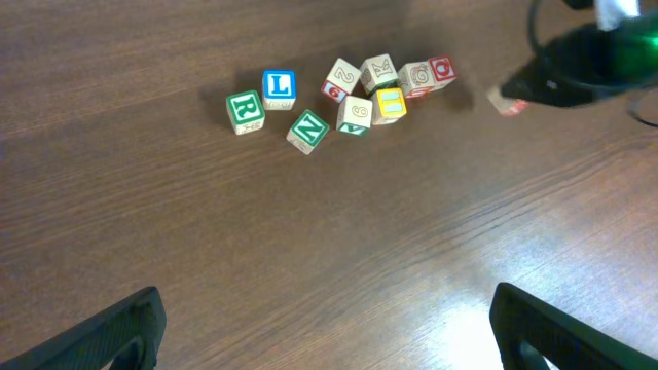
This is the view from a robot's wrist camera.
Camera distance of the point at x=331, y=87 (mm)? 358 mm
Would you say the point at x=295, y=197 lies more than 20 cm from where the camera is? yes
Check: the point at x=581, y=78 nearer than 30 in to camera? yes
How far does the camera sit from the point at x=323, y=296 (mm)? 341 mm
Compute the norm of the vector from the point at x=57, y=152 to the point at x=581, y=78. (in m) 0.466 m
